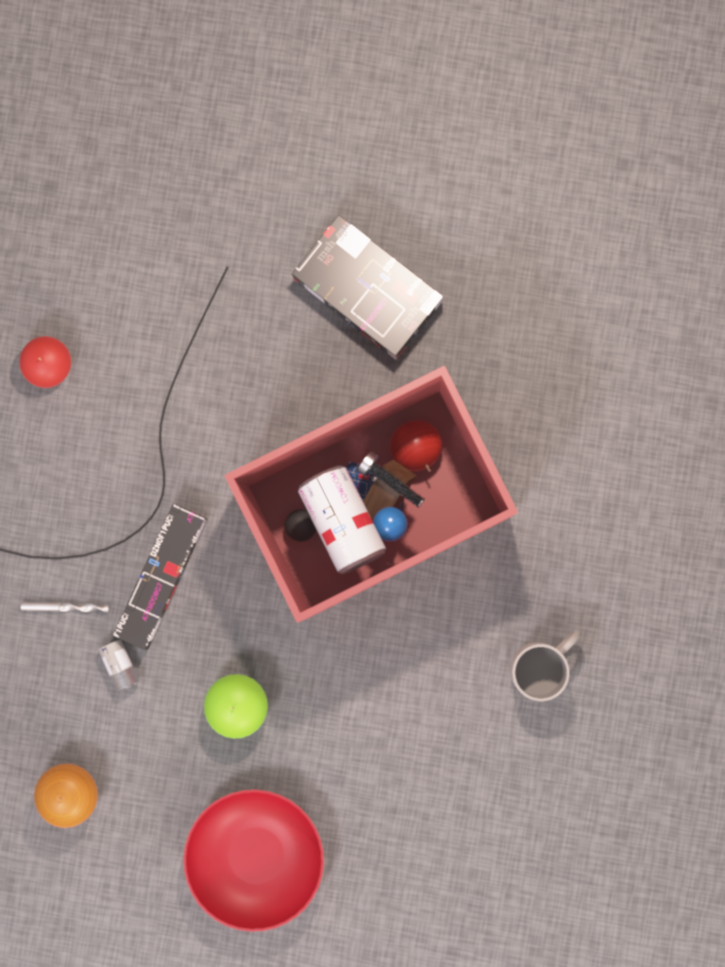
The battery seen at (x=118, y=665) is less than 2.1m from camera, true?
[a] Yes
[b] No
[b] No
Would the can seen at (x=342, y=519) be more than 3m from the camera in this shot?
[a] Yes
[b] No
[b] No
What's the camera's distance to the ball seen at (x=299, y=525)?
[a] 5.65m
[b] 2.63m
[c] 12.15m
[b] 2.63m
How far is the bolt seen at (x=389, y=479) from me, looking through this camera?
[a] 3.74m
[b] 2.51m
[b] 2.51m
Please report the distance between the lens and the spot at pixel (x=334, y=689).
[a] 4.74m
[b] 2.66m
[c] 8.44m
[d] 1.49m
[b] 2.66m
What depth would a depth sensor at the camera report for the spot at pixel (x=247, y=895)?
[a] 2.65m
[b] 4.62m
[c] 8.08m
[a] 2.65m
